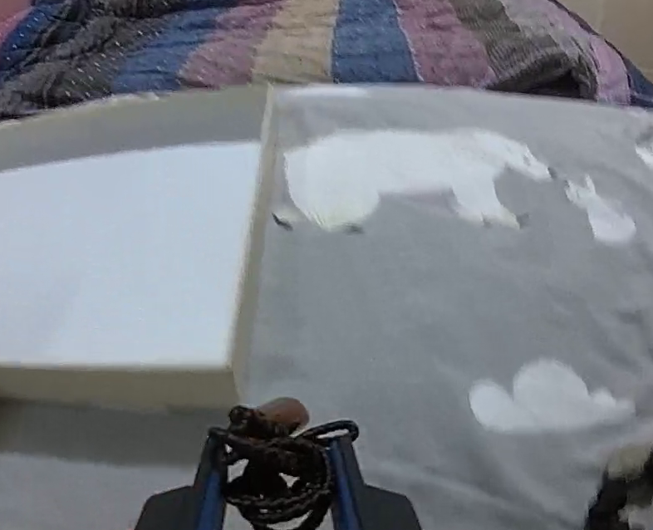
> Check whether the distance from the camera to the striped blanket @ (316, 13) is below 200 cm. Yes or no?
yes
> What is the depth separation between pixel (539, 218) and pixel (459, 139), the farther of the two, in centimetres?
6.3 cm
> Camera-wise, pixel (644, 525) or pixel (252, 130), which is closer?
pixel (644, 525)
